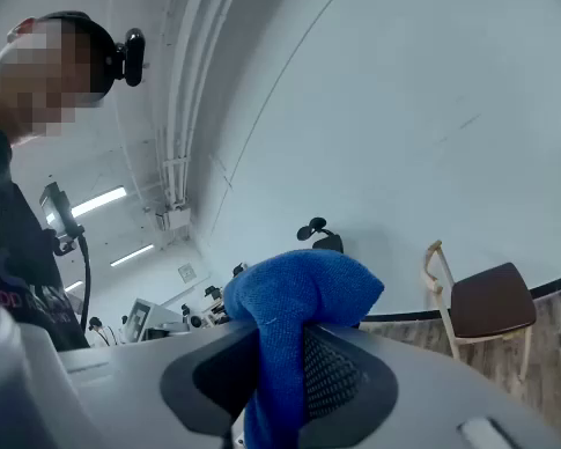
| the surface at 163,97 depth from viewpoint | 172 cm |
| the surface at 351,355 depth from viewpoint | 6 cm |
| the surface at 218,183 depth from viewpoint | 250 cm |
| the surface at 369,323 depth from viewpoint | 141 cm |
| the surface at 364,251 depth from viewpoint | 125 cm |
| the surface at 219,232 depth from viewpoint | 322 cm |
